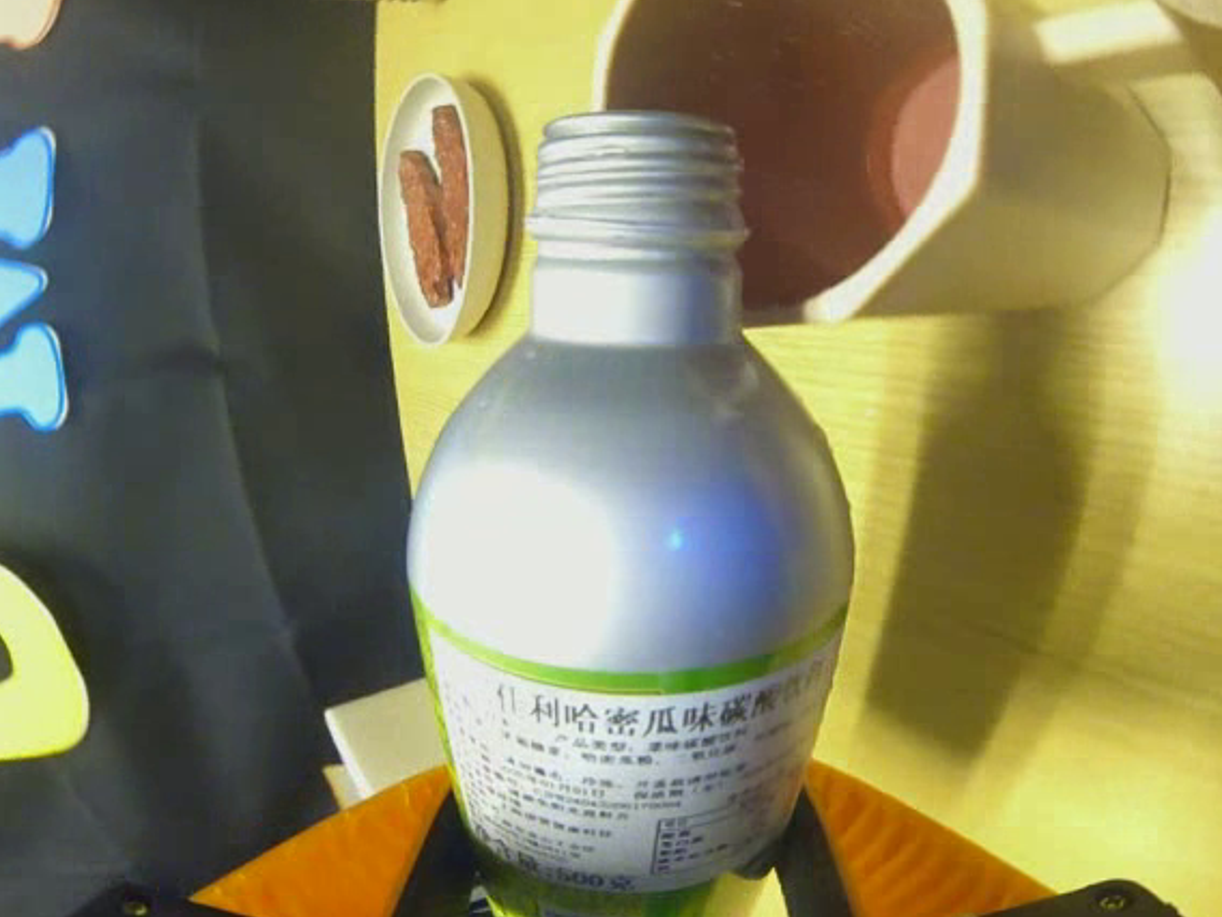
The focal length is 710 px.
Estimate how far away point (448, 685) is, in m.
0.093
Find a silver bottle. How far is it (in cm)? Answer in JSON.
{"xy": [629, 552], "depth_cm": 7.6}
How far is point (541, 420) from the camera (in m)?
0.081
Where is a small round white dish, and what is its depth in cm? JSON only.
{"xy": [446, 207], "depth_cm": 41.9}
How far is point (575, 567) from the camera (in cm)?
7.7
